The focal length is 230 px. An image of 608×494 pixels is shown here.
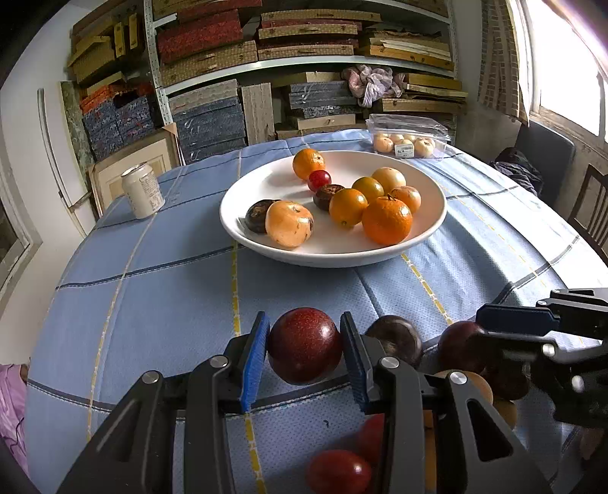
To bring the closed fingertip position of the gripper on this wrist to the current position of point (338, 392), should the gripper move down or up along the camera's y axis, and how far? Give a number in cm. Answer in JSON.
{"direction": "down", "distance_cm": 4.8}

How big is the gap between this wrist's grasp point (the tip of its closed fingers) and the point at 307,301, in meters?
0.052

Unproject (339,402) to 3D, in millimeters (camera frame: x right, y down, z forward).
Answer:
(21, 88, 122)

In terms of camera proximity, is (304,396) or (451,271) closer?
(304,396)

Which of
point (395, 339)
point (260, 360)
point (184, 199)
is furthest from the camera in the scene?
point (184, 199)

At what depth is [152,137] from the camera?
0.946 meters

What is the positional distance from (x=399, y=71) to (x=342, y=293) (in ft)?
5.139

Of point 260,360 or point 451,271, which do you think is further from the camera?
point 451,271

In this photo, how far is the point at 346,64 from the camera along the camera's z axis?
105.0cm

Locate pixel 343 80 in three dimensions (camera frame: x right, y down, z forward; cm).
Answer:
(23.3, -109.7, 112.4)

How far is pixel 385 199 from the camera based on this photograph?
7.67 inches

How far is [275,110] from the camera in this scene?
1223 mm

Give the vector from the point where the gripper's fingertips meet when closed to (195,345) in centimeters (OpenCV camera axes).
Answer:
(-8.5, 3.3, 2.8)

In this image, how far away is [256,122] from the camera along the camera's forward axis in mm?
1136

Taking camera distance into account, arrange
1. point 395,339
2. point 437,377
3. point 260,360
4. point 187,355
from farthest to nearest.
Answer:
point 187,355 > point 395,339 > point 260,360 > point 437,377

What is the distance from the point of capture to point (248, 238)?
0.225 metres

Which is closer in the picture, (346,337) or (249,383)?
(249,383)

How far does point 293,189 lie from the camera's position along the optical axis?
0.314 meters

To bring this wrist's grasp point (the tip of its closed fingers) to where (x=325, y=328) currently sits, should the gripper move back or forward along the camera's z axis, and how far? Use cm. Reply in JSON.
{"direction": "back", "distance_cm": 2.1}

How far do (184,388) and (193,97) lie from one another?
1385 mm

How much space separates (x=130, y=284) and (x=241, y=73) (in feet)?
4.315

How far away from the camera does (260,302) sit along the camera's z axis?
0.186 m

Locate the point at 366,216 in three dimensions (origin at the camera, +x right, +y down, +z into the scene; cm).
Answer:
(5.3, -3.7, 19.8)

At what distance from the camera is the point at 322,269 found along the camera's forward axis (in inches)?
8.10

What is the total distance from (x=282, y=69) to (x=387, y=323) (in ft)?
4.699

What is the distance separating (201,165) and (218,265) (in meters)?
0.385

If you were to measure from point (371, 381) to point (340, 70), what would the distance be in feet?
5.225
